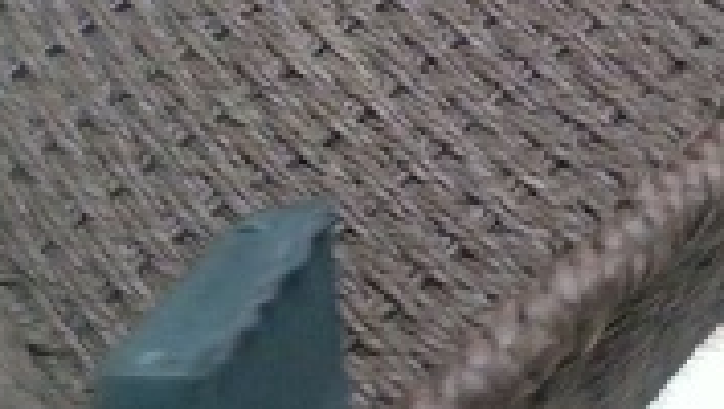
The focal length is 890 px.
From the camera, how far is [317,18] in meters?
0.260

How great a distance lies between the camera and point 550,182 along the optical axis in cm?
22.5

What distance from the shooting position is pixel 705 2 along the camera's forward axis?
0.245m

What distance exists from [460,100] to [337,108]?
1.28 inches

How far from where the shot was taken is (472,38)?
250mm

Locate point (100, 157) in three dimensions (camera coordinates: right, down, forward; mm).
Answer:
(-65, -12, 245)

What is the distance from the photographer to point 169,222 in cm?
23.2

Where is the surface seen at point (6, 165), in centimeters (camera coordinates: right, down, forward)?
(-8.7, -1.0, 24.6)

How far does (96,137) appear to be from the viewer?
0.248m

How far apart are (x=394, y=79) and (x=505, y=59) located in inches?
1.22

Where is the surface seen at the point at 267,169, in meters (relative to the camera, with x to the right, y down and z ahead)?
(-0.023, -0.009, 0.237)

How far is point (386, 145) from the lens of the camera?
9.29 inches

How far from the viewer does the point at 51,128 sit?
25.1 centimetres

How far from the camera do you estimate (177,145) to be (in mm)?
244
